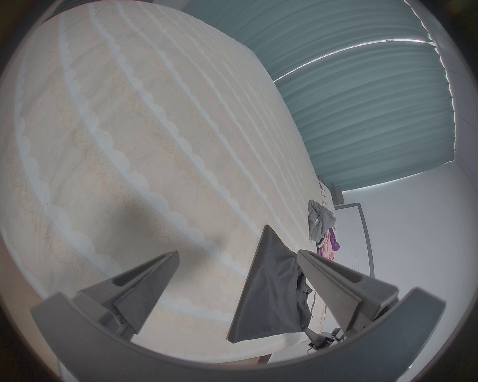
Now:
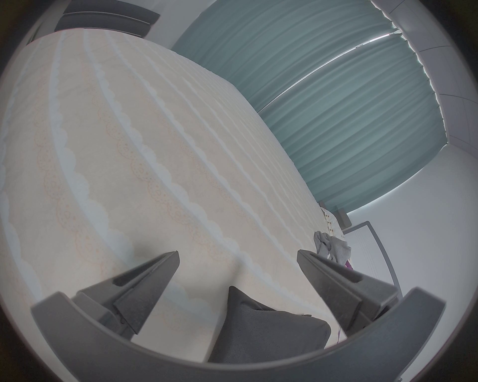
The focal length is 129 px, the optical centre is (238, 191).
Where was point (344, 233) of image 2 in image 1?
[335, 208]
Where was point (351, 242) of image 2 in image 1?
[339, 217]
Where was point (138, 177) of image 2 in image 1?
[224, 157]
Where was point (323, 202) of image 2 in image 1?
[322, 177]
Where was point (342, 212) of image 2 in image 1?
[338, 189]
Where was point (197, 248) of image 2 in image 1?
[251, 196]
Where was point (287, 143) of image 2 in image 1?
[298, 115]
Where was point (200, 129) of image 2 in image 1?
[243, 117]
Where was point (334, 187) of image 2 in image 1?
[335, 165]
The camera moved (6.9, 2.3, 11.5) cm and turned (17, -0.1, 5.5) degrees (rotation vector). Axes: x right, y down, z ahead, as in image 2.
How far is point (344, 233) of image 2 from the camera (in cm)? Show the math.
Same point in image 1: (335, 208)
Lens distortion: too large to triangulate
Depth by eye ~ 119.8 cm
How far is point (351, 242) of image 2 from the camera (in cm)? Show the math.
Same point in image 1: (339, 217)
Lens distortion: too large to triangulate
Depth by eye ~ 103.0 cm
